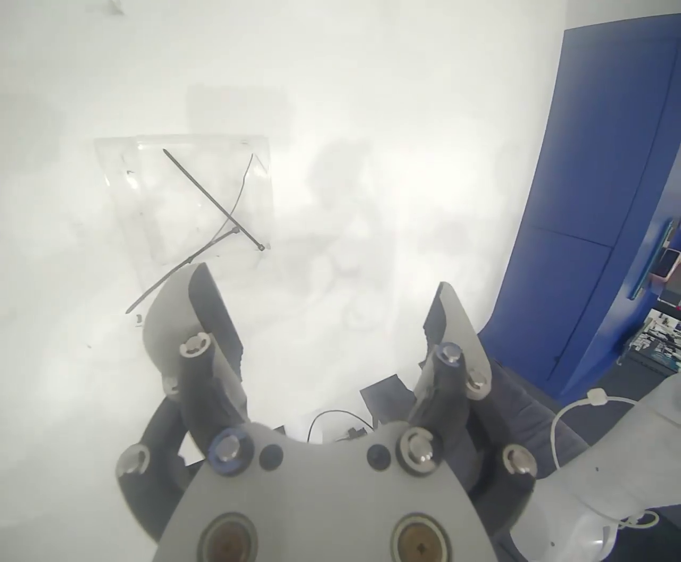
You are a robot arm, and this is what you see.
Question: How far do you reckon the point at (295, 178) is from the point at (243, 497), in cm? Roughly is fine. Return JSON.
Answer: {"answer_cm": 21}

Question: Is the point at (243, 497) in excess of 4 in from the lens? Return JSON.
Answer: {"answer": false}

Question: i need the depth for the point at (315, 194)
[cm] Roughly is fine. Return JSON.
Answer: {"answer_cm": 23}

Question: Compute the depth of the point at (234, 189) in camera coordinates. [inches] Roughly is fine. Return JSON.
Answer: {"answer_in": 8}

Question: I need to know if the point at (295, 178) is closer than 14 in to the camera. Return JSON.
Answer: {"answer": true}

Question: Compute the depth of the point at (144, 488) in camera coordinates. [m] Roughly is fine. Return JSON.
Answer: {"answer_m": 0.06}

